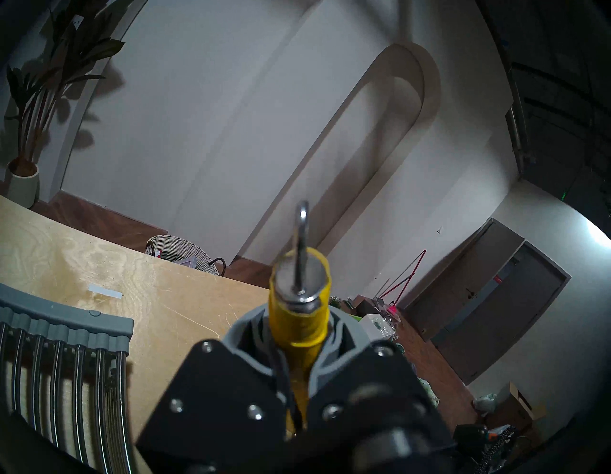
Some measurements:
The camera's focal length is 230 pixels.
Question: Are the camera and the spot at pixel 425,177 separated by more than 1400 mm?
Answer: yes

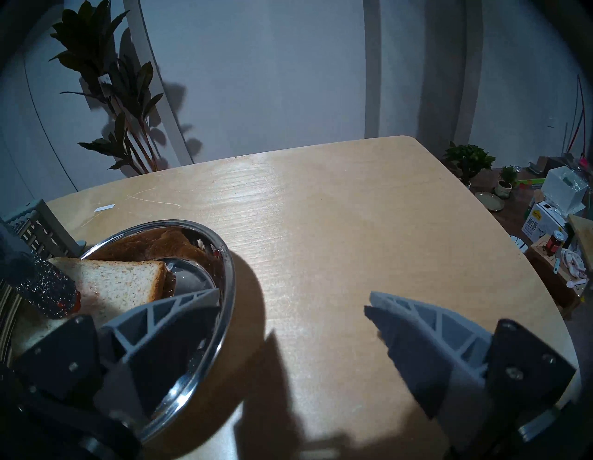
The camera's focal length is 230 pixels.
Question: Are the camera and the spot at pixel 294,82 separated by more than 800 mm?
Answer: yes

